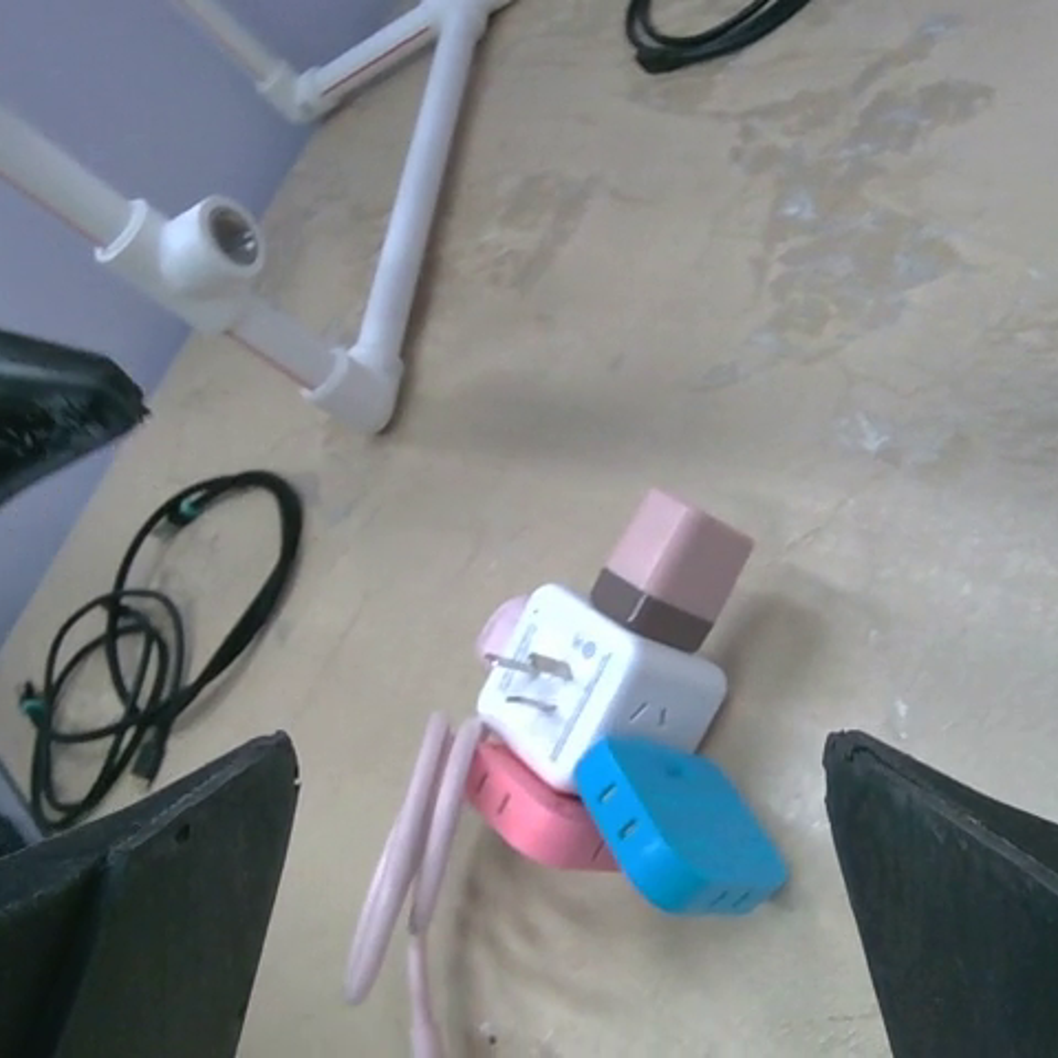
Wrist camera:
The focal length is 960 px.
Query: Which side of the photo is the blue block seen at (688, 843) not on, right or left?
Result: left
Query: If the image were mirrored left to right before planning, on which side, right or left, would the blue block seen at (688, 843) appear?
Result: left
